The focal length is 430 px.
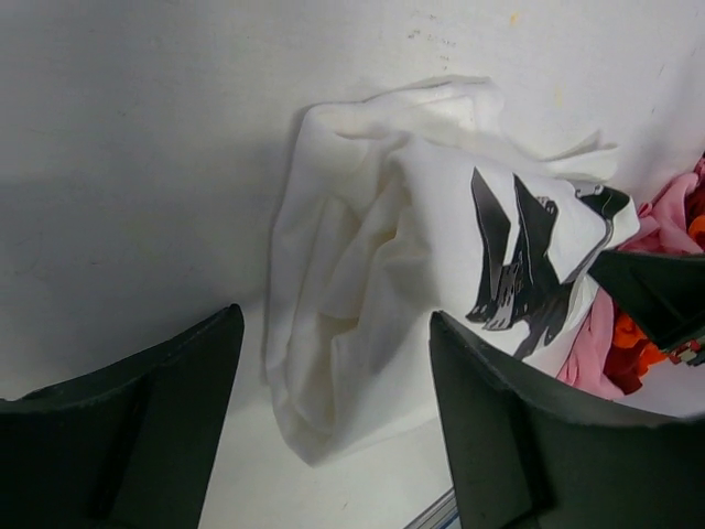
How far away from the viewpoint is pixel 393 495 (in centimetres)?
33.4

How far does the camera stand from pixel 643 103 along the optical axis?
0.32 meters

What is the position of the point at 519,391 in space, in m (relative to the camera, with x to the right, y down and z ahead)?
(0.031, 0.023, 0.080)

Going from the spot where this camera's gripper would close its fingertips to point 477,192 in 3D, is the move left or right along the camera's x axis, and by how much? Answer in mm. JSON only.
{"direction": "right", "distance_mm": 50}

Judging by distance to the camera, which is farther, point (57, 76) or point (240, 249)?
point (240, 249)

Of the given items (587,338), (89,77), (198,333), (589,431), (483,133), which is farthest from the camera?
(587,338)

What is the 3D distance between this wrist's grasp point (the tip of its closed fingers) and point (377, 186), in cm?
4.8

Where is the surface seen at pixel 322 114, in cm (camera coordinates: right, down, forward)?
(-0.9, -4.9, 13.8)

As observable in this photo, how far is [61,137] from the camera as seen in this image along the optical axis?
0.10m

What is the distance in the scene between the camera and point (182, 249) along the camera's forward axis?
0.418 feet

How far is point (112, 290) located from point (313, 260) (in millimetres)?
67

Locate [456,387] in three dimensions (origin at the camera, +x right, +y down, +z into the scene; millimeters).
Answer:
(27, 31, 110)

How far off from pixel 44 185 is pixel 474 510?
12.1 centimetres

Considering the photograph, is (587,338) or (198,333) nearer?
(198,333)

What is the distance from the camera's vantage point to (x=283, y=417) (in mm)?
187

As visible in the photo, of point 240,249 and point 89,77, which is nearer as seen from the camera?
point 89,77

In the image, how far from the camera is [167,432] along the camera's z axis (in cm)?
9.1

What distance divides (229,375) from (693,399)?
2.647 ft

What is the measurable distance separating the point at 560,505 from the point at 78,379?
88 mm

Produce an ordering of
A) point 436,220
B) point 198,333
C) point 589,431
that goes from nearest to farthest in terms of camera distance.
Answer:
point 589,431, point 198,333, point 436,220

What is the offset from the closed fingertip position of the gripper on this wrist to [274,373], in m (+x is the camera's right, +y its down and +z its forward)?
(-0.025, 0.026, 0.027)

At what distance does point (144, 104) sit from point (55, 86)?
0.060 ft

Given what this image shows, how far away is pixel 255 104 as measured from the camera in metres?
0.12

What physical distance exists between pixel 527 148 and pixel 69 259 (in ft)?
0.72

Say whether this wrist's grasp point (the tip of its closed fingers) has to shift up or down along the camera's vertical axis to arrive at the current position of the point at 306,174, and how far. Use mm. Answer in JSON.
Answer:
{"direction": "up", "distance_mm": 49}

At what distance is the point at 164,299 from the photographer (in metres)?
0.13

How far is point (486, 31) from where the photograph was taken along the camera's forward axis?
17.3 centimetres
